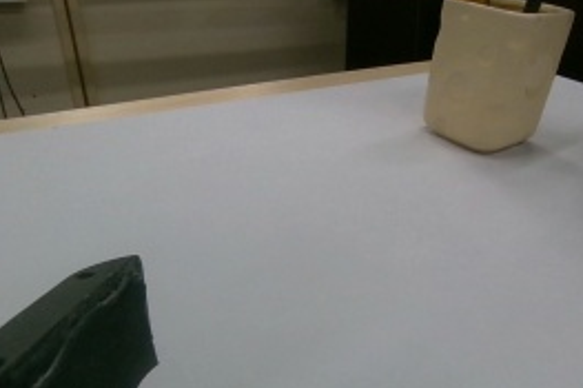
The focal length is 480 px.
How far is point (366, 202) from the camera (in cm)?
31.8
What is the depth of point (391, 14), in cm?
132.1
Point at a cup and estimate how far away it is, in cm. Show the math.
Pixel: (499, 43)
Opposite edges: (434, 60), (550, 85)
Span in the image = sqrt((550 - 434)**2 + (85 - 60)**2) = 119 px
Real span ~ 9.5 cm
Depth = focal length * real span / span in the image = 480 * 9.5 / 119 = 38.3 cm
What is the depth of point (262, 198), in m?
0.31
